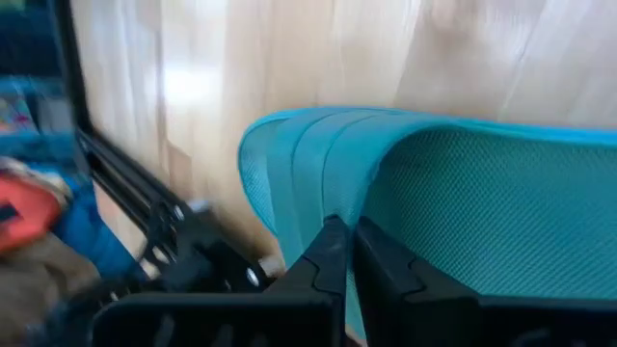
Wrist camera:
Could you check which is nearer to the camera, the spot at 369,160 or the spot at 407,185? The spot at 369,160.
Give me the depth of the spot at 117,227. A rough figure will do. ~49 cm.
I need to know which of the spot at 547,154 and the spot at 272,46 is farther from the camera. The spot at 272,46.
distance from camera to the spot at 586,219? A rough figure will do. ~11 cm.
